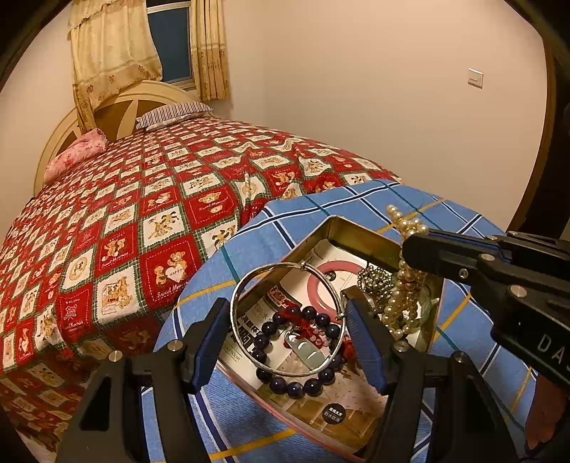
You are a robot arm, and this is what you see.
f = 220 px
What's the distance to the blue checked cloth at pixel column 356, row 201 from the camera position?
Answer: About 34.1 centimeters
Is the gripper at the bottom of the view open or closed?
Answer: Partly open, holding a ring
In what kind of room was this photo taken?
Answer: A bedroom
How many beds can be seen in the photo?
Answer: There is one bed.
